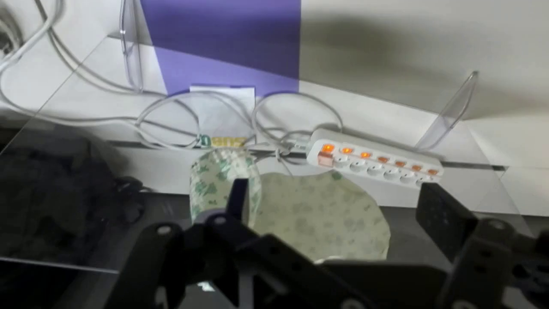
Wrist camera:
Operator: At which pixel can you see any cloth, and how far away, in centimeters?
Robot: (x=317, y=210), 39 centimetres
